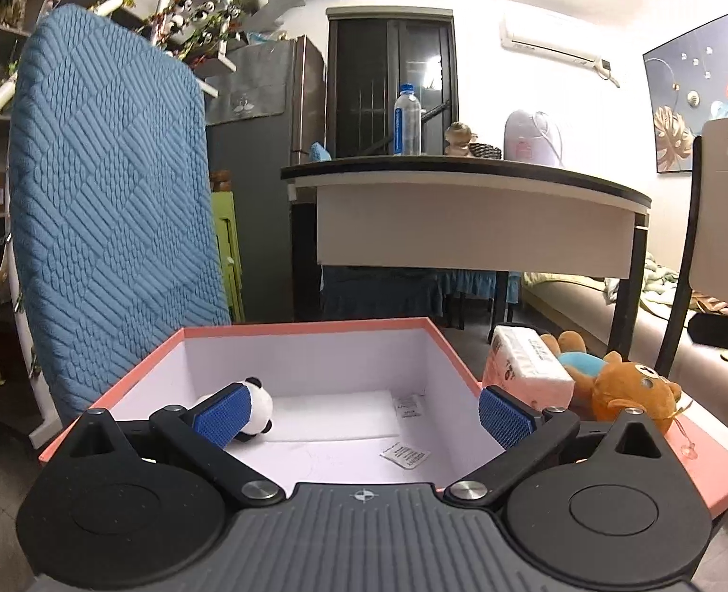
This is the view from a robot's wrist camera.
Point to the brown bear plush, then give the depth in millimeters. (623, 387), 277mm
Say how far the spot at pixel (216, 372) is from the spot at pixel (248, 265). 1524mm.
Where in the image do you see a tissue pack, and how far from the camera (in millimeters)? (529, 368), 286mm
Estimate the distance from the camera to the spot at pixel (496, 584). 36mm.
how far is it the spot at pixel (303, 68) to the dark-topped table at (462, 174) 1619mm.
Length of the straight line joining the pink box at (315, 327) and the spot at pixel (352, 391)? 103mm.
